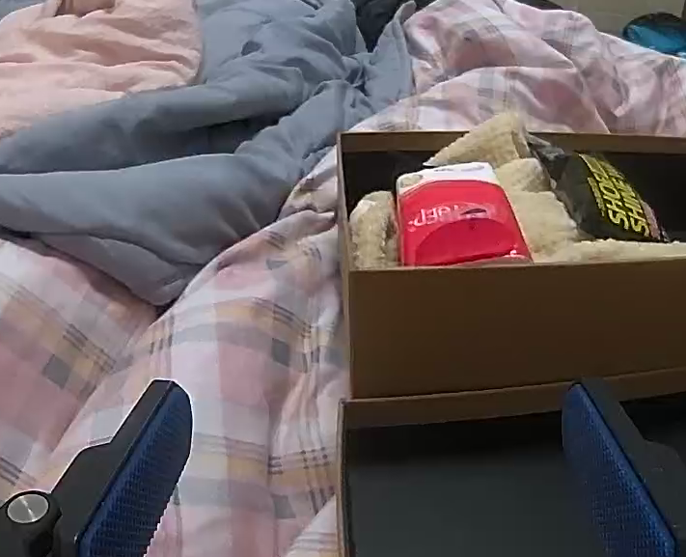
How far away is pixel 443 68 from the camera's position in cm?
59.7

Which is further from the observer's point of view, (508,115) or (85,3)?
(85,3)

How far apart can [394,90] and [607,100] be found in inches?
10.04

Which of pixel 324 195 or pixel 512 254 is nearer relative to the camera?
pixel 512 254

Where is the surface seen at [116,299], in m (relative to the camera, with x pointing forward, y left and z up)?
(0.334, 0.134, -0.014)

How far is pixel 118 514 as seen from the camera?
8.0 centimetres

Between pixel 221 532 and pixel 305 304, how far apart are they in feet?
0.517

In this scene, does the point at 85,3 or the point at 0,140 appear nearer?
the point at 0,140

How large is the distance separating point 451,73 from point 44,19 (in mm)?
440

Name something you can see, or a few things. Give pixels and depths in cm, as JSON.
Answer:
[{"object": "plaid quilt", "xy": [6, 375], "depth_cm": 27.2}]

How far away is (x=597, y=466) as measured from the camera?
93mm

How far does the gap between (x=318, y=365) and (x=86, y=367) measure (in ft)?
0.433

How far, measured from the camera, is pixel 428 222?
250 millimetres

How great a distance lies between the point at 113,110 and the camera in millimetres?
376

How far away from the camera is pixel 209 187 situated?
37.0cm

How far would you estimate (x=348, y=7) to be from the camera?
2.241 feet

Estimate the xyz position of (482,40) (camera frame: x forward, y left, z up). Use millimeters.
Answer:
(577, -147, 250)

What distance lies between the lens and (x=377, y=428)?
248 millimetres
